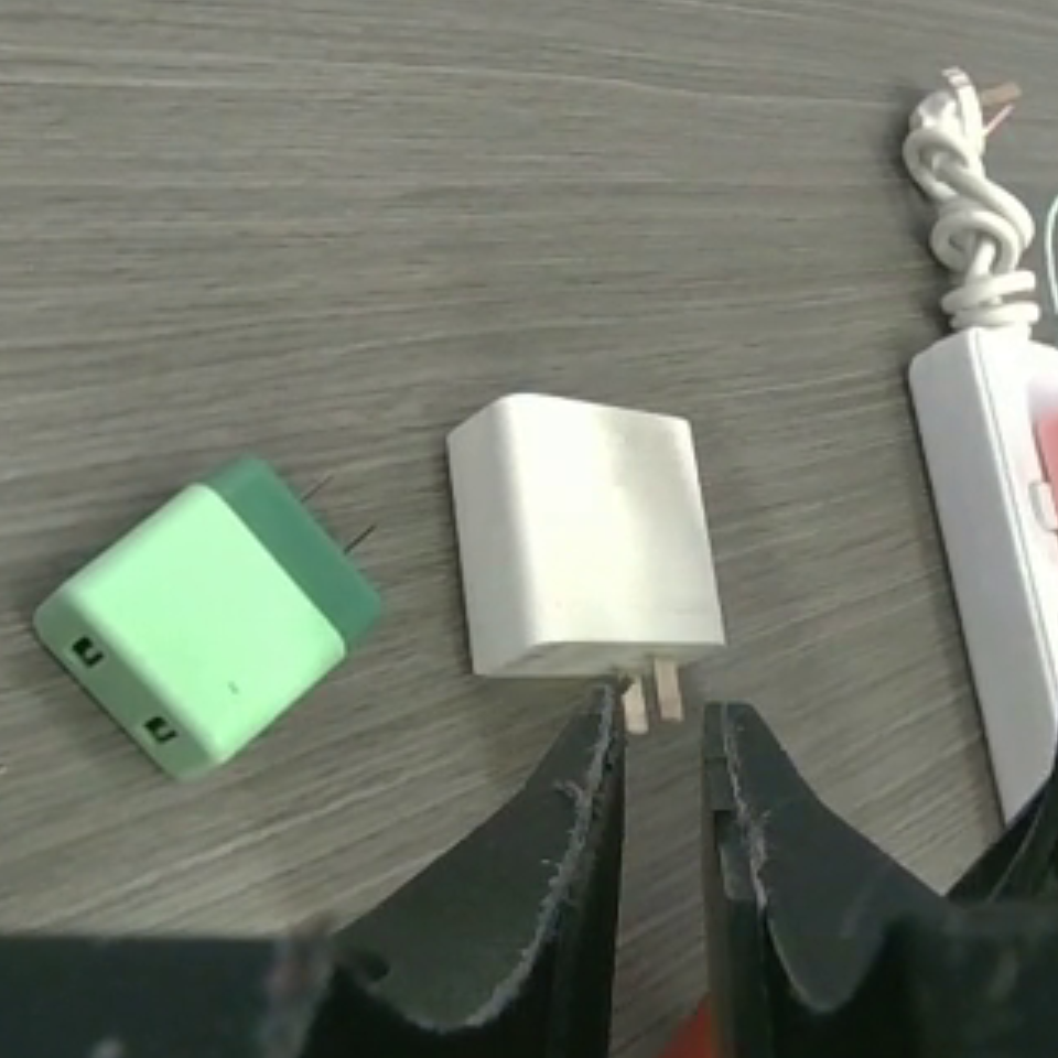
Edge to edge, how wide is the teal plug at column 223, row 606, in centimetres? Number only.

4.8

Looking at the white charger plug at column 583, row 540, how wide is it, in centimetres? Number only.

5.6

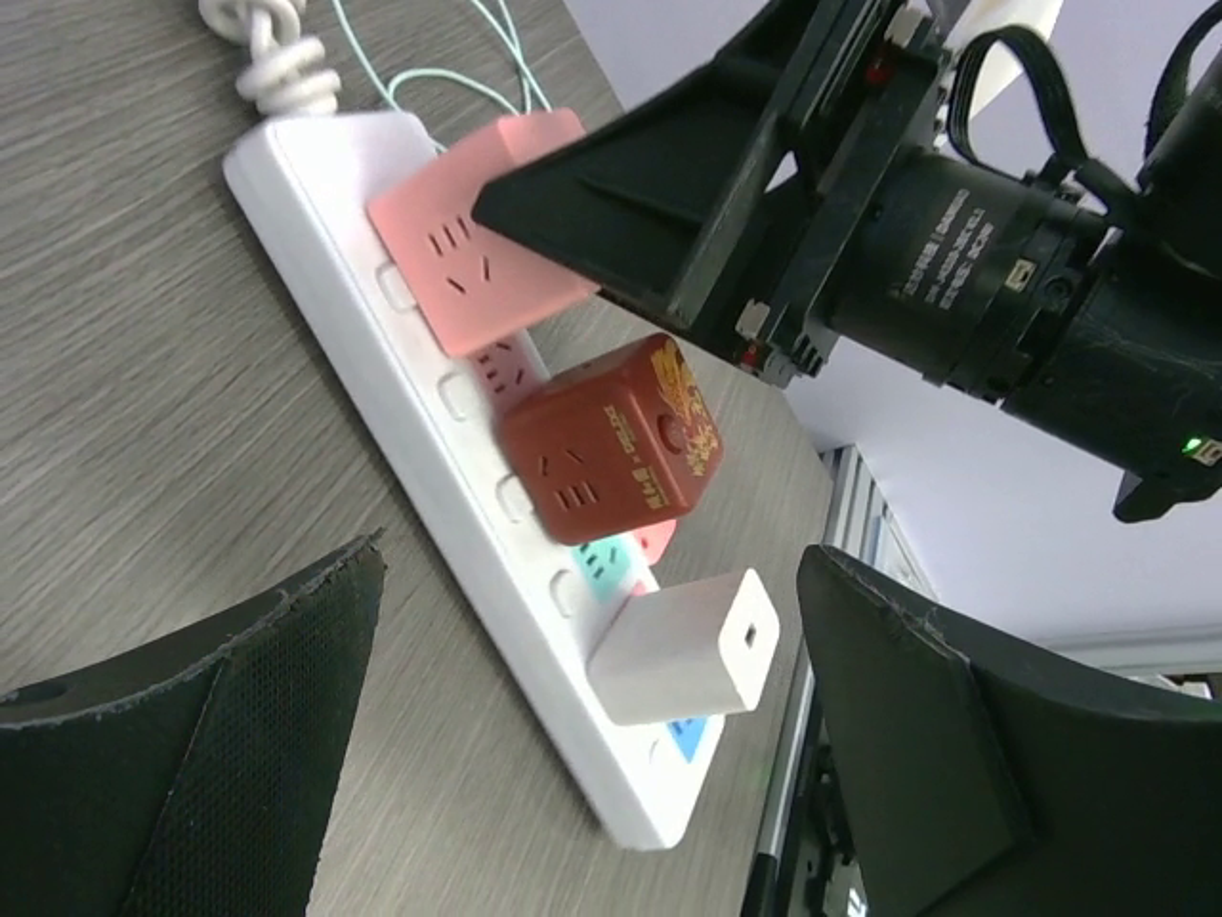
Edge to edge, how wide is the white charger at column 684, row 650, in centimetres? Number only.

5.0

